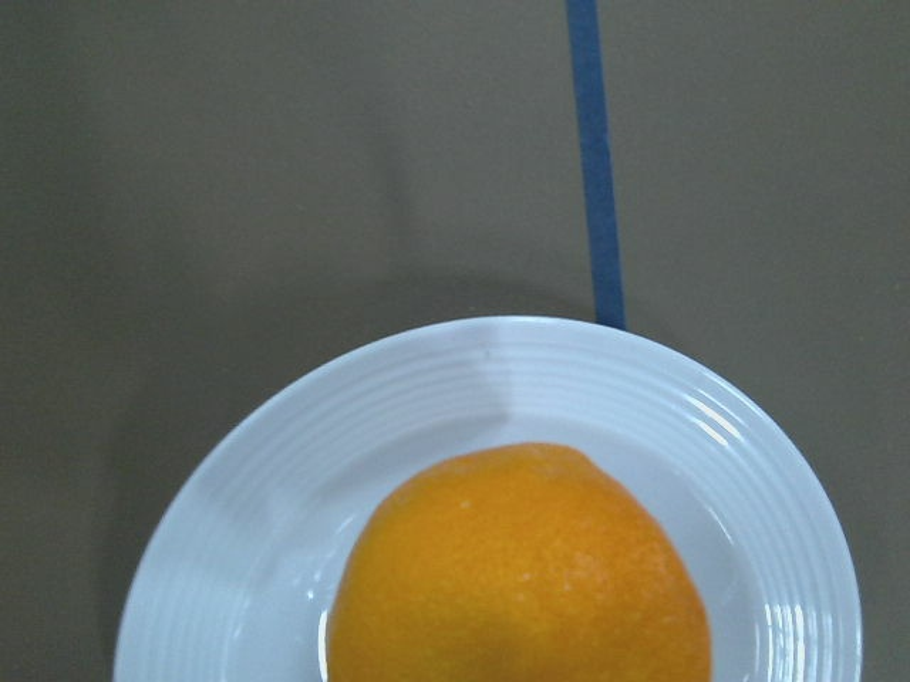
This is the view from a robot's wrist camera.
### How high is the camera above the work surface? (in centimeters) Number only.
22.1

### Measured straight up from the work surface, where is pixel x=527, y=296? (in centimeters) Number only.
0.0

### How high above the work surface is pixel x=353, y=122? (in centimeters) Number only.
0.0

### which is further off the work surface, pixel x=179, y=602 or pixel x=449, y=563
pixel x=449, y=563

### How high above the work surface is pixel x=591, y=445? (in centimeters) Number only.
2.8

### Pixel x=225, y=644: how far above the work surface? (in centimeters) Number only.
3.1

